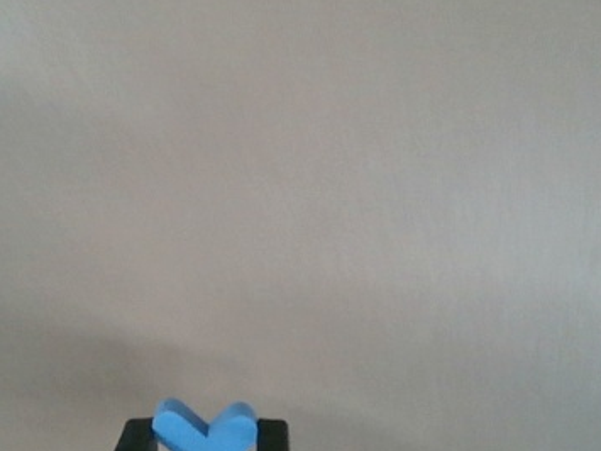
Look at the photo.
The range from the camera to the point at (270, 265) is 8 inches.
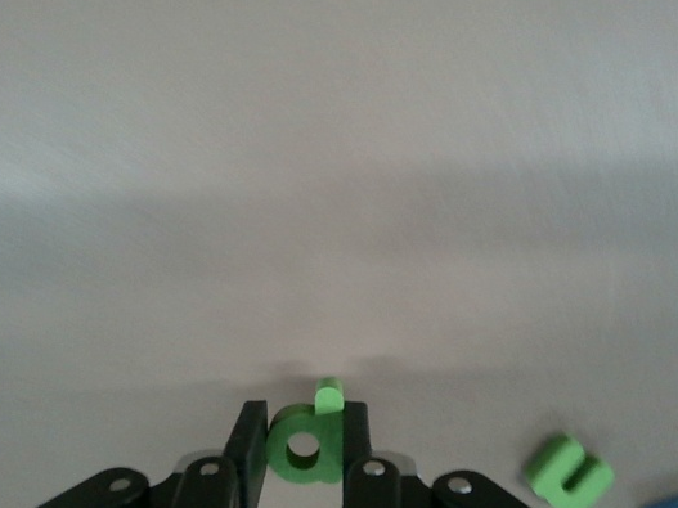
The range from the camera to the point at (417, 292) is 7 inches.
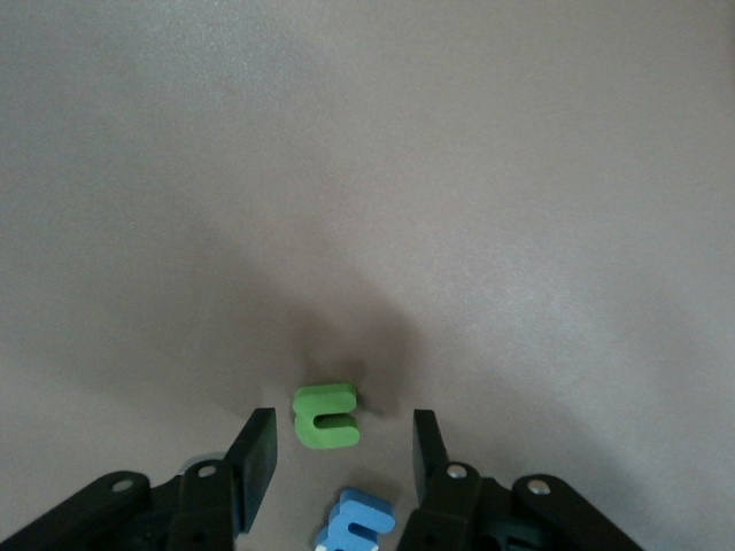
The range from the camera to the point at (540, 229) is 7 inches.
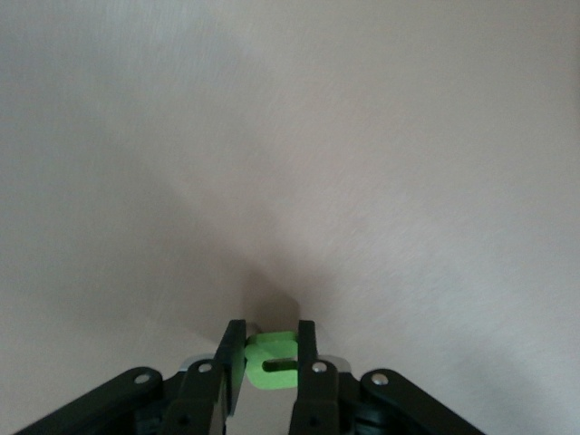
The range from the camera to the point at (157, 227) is 6 inches.
